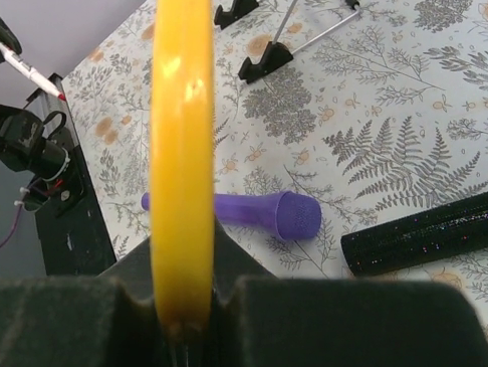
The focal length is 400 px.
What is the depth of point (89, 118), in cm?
74.0
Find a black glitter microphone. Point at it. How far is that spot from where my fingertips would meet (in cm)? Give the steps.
Where the fingertips would meet: pixel (190, 210), depth ≈ 14.9 cm
Black glitter microphone: pixel (478, 222), depth ≈ 28.9 cm
Ahead = object depth - fingertip depth = 28.9 - 14.9 = 14.0 cm
Right of the fingertips ≈ 21.2 cm
Down from the fingertips ≈ 2.8 cm
Straight-line distance = √(ahead² + right² + down²) = √(14.0² + 21.2² + 2.8²) = 25.6 cm
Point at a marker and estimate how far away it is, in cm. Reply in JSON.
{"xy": [11, 58], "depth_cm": 30.4}
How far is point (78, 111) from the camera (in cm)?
77.7
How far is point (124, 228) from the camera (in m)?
0.545
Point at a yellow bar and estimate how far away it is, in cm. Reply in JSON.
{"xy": [181, 149], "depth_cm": 6.0}
